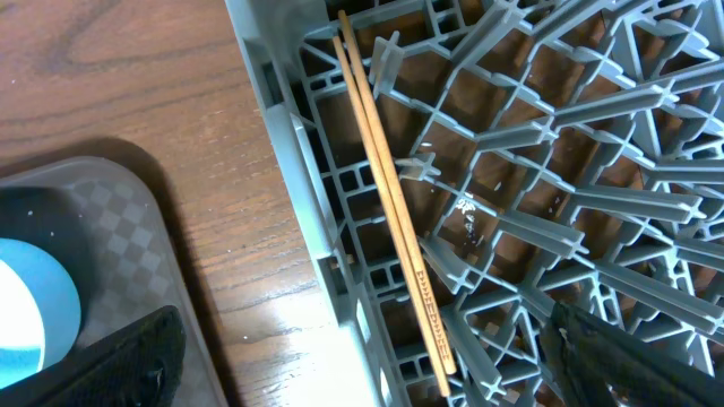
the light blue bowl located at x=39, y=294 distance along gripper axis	10.1 cm.
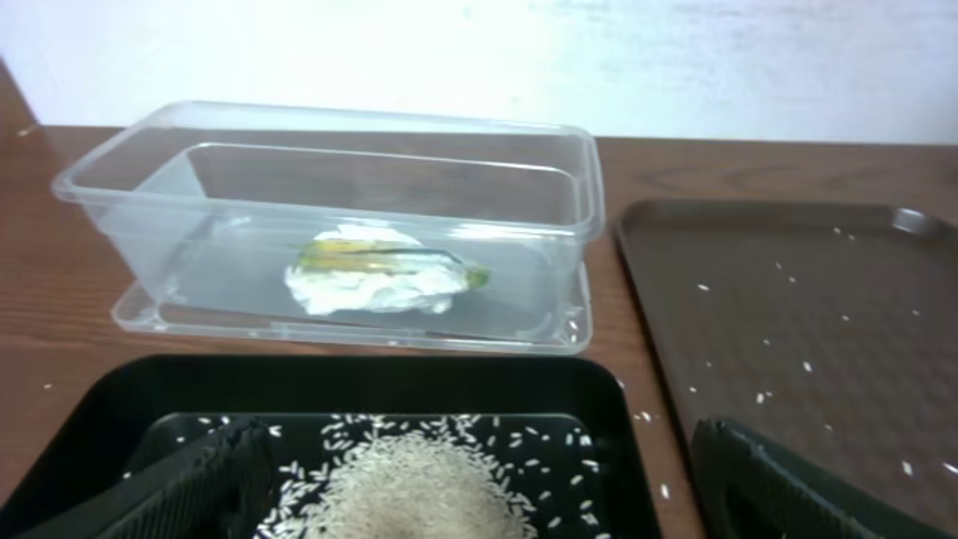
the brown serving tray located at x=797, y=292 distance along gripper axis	25.0 cm.
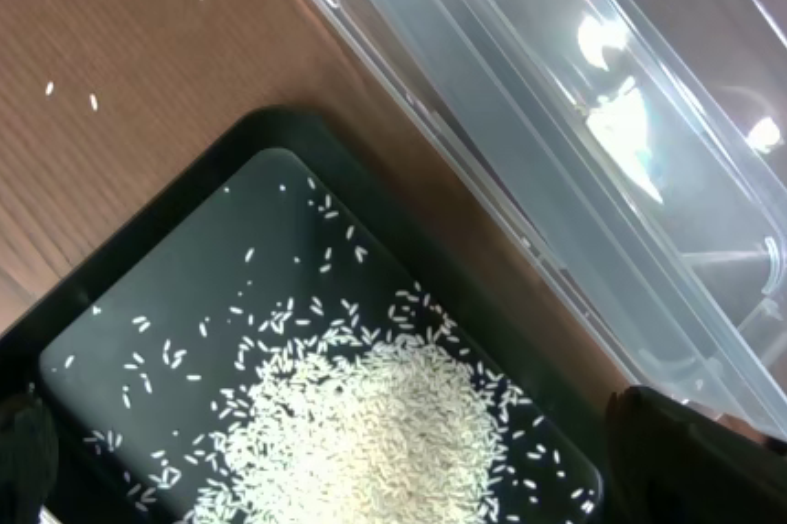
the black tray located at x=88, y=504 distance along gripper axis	10.8 cm.
